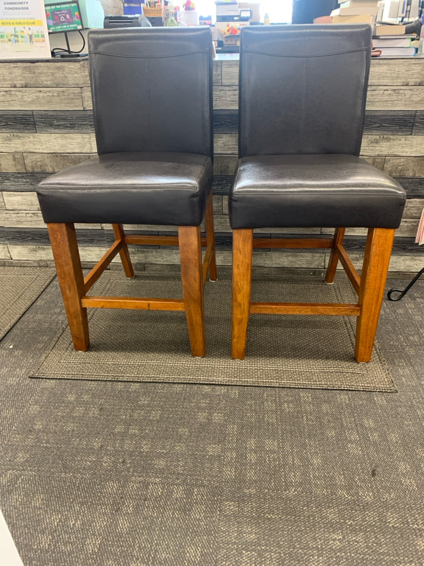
less depth (the woven area rug seen at (264,351) vs the leather seat cushion seen at (313,193)) ... the leather seat cushion
the spot at (302,282) distance from lens ... 2.2 meters
camera-nearest of the black display stand seen at (68,50) and the brown faux leather counter stool seen at (309,165) ... the brown faux leather counter stool
depth to the chair backrest seen at (303,89) ... 1.7 meters
the spot at (17,307)-the spot at (411,457) closer to camera ... the spot at (411,457)
the tapered wooden leg seen at (373,288) depth value ... 1.6 meters
range the leather seat cushion seen at (313,193) to the chair backrest seen at (303,89) ... 0.5 meters
